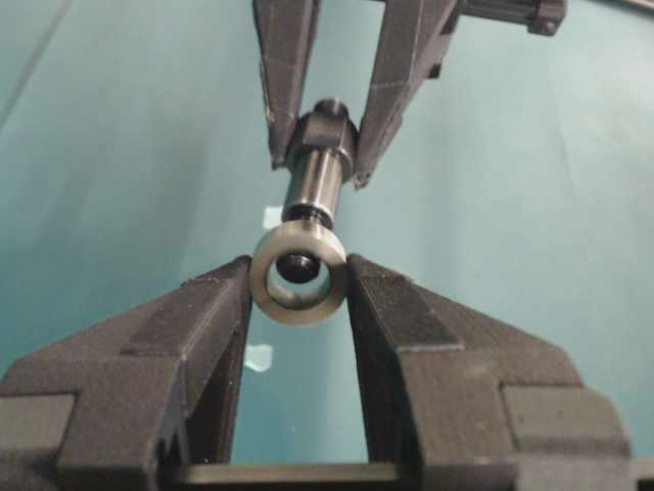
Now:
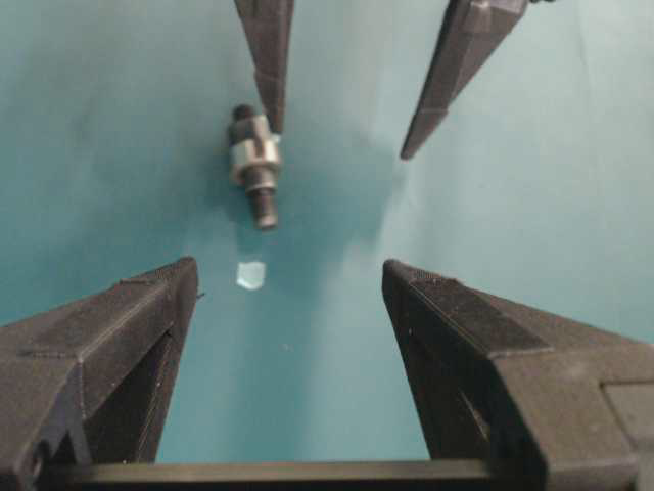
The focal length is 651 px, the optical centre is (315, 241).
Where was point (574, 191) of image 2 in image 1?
[574, 265]
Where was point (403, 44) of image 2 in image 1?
[403, 128]
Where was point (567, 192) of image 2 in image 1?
[567, 266]
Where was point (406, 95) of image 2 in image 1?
[408, 173]
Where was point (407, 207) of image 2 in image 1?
hidden
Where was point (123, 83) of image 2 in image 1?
[138, 154]
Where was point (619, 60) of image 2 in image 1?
[605, 149]
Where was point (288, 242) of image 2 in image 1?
hidden
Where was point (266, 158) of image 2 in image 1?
moved
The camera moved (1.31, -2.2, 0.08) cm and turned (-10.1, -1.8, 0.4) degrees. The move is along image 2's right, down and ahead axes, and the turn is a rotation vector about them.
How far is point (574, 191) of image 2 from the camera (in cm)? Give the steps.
In image 1: (574, 265)
Lens distortion: small
With the camera's turn undone = (574, 265) rotated by (10.1, 1.8, -0.4) degrees = (600, 147)
Shift in y = 147 - 191 = -44 px
Pixels from centre = 147 - 241 = -94 px
Depth = (focal length * move down - pixels from centre * move ahead) / shift = (651 * (-2.2) - (-94) * 0.08) / (-44) = (-1432.2 - (-7.52)) / (-44) = -1424.68 / (-44) = 32.4 cm
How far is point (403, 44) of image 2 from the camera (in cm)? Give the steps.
In image 1: (403, 128)
Lens distortion: small
With the camera's turn undone = (403, 128) rotated by (10.1, 1.8, -0.4) degrees = (428, 3)
Shift in y = 3 - 44 = -41 px
Pixels from centre = 3 - 241 = -238 px
Depth = (focal length * move down - pixels from centre * move ahead) / shift = (651 * (-2.2) - (-238) * 0.08) / (-41) = (-1432.2 - (-19.04)) / (-41) = -1413.16 / (-41) = 34.5 cm
